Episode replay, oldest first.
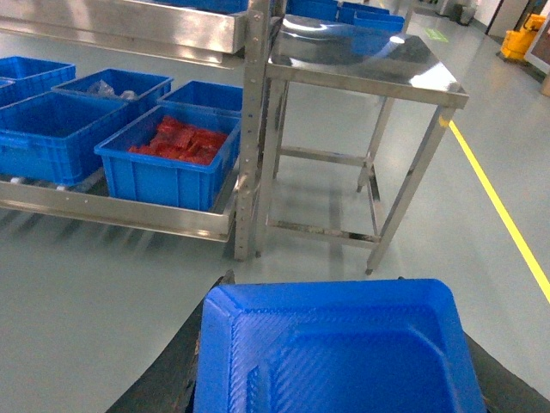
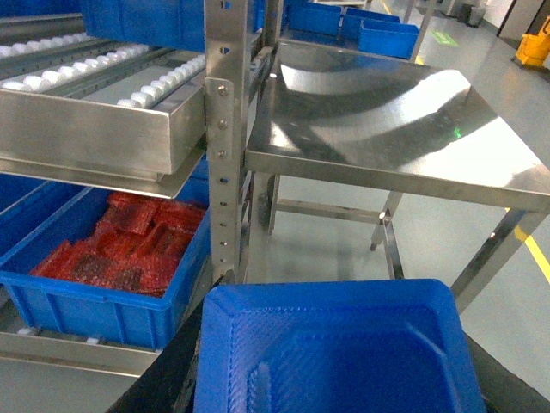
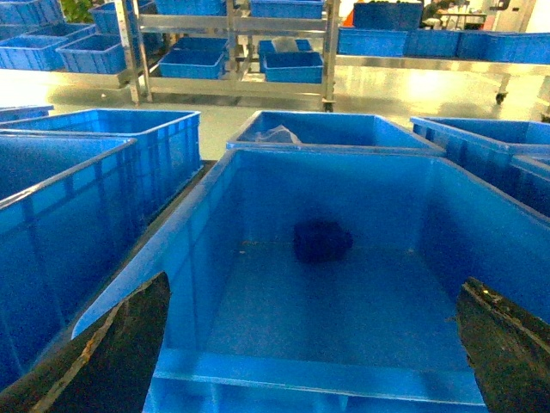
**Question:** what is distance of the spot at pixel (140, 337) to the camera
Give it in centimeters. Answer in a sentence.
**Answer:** That's 8.5 cm.

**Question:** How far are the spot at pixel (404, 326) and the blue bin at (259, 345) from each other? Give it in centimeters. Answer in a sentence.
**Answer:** They're about 16.9 cm apart.

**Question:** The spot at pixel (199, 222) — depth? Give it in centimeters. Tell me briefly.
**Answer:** Roughly 31.7 cm.

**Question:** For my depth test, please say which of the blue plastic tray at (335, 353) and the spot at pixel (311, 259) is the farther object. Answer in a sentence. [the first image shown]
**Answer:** The spot at pixel (311, 259) is more distant.

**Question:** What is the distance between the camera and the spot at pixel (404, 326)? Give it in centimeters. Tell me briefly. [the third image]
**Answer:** Close to 40.3 cm.

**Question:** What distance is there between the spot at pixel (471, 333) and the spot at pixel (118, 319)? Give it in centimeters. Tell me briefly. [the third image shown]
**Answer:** Roughly 8.9 cm.

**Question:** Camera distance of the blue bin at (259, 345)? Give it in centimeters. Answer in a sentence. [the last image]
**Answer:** I'd say 37.2 cm.

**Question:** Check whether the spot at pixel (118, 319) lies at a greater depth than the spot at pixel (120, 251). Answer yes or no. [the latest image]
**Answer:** no

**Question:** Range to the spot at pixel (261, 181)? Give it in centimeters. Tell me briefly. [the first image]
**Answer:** 116.6 cm or so.

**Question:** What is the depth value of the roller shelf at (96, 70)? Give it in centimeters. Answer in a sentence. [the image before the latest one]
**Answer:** The depth is 58.2 cm.

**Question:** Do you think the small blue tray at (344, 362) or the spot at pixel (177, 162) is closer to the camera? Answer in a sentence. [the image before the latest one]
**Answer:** The small blue tray at (344, 362) is nearer.

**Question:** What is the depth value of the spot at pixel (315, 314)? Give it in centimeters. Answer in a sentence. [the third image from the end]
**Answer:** The spot at pixel (315, 314) sits about 6.4 cm away.

